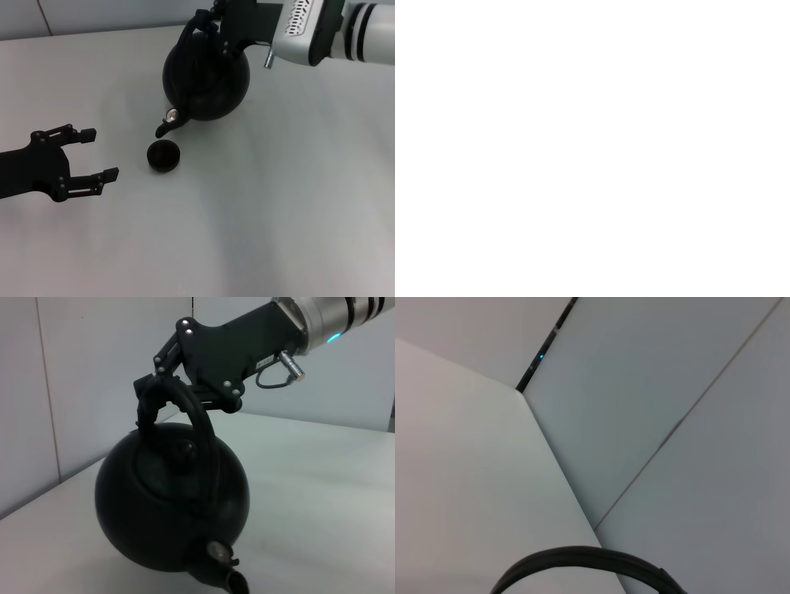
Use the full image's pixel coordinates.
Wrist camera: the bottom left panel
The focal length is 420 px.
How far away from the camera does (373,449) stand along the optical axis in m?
0.686

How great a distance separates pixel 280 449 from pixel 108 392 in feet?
0.956

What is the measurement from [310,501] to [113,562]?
25.7 centimetres

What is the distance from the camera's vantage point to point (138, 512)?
1.037 feet

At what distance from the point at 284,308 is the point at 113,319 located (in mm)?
367

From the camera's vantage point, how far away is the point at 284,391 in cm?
83.7

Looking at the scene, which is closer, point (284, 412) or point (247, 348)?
point (247, 348)

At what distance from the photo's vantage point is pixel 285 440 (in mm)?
727

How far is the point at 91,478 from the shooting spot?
0.589 m

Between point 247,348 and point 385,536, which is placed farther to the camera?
point 385,536

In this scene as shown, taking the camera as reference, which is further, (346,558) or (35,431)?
(35,431)

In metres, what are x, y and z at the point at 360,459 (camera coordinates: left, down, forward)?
(-0.253, 0.022, 0.651)

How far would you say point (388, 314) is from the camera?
714 mm

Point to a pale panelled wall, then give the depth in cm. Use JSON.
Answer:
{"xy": [89, 368], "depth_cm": 60.5}

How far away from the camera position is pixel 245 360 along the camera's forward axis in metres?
0.327

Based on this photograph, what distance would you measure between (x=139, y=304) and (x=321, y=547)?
47.3cm

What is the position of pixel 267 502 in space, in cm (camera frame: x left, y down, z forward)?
(-8.9, 7.3, 52.6)

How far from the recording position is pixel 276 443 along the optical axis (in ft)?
2.353
